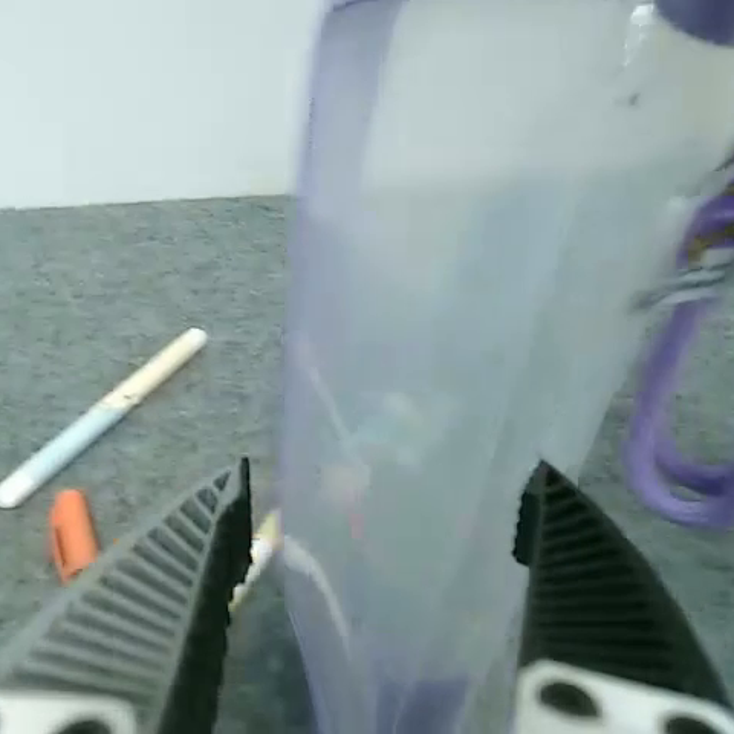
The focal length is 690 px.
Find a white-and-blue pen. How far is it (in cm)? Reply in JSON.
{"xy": [38, 470], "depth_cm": 30.0}
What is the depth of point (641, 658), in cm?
8.1
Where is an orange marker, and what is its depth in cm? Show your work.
Pixel: (72, 531)
Opposite edges: (51, 537), (94, 535)
Span in pixels = sqrt((94 - 51)**2 + (537 - 535)**2) = 43 px
True span ~ 1.7 cm
Depth = focal length * true span / span in pixels = 690 * 1.7 / 43 = 27.3 cm
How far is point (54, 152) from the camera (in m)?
0.454
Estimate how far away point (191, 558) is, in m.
0.102
